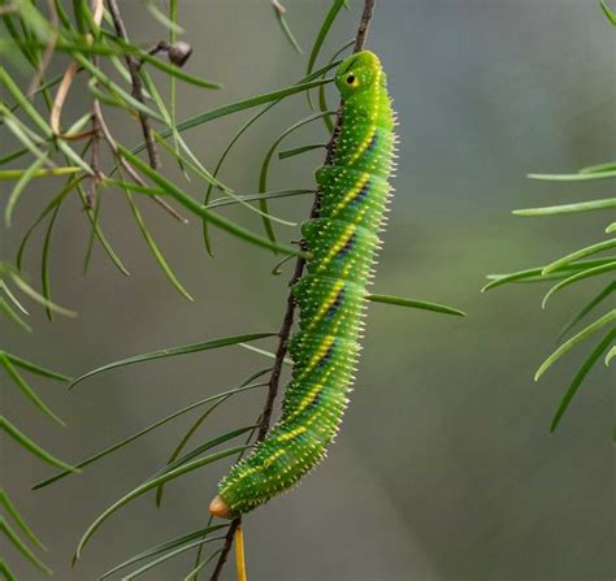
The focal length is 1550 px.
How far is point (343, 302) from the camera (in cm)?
35.8
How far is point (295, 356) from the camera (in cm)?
35.6
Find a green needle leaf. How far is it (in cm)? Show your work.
Position in the image: (139, 434)
Edge pixels: (33, 489), (261, 385)
Apparent size = √((261 - 33)² + (489 - 385)²) = 251 px
Physical size ≈ 5.0 cm
Distance from the camera = focal length × physical size / apparent size = 1550 × 5.0 / 251 = 30.9 cm
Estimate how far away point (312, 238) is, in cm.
35.5
